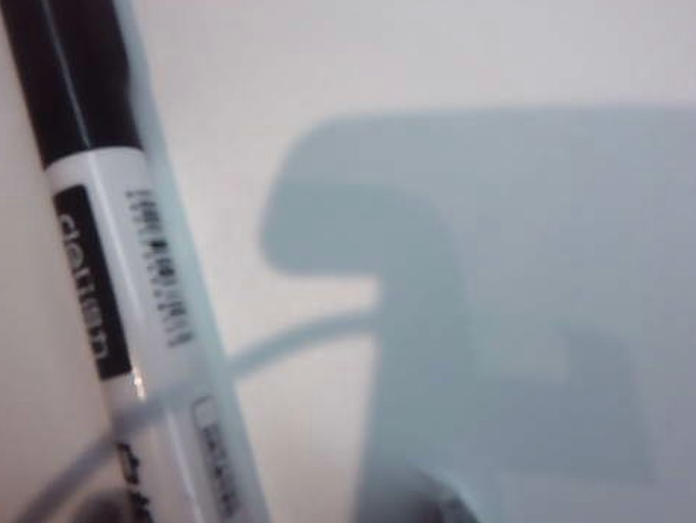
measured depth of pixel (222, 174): 11 cm
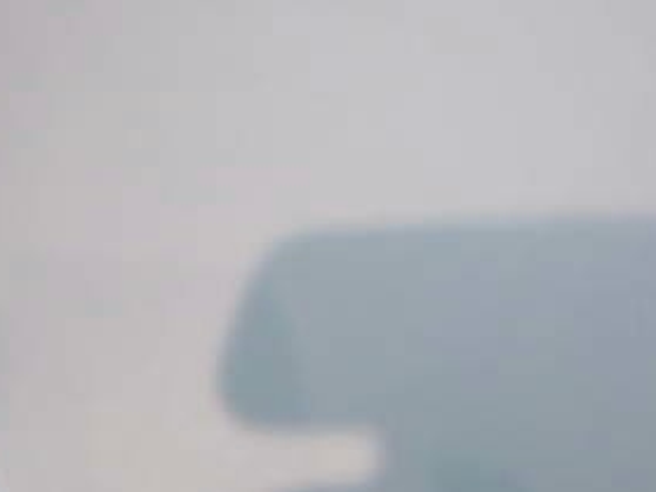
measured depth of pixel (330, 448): 13 cm
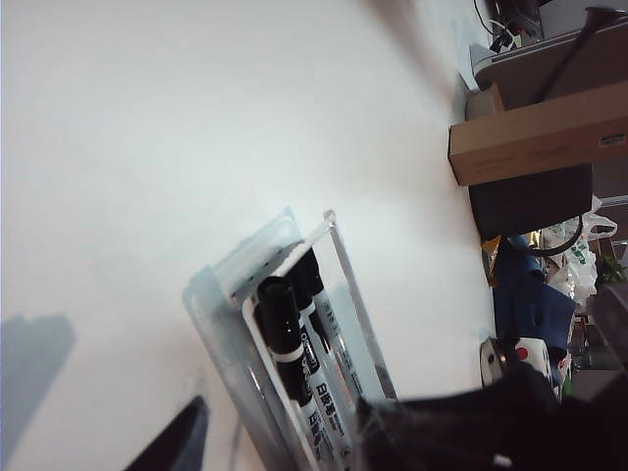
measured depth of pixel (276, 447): 23 cm
